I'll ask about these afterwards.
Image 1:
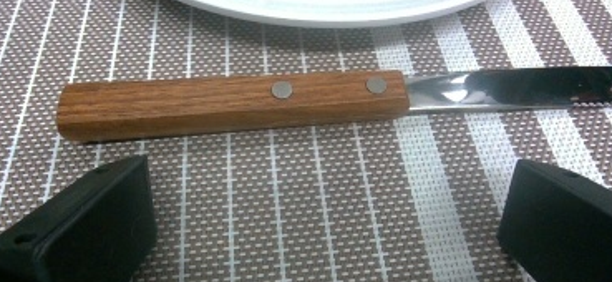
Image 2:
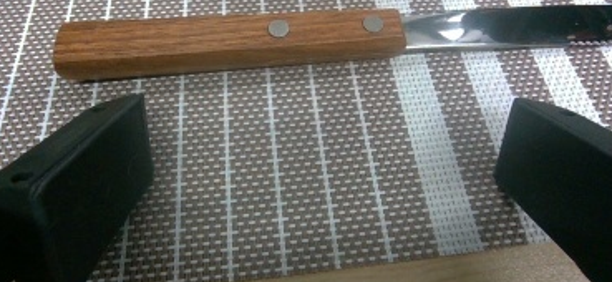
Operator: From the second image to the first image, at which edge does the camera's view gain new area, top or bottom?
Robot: top
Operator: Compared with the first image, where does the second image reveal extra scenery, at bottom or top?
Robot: bottom
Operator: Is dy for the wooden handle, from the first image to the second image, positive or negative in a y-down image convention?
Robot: negative
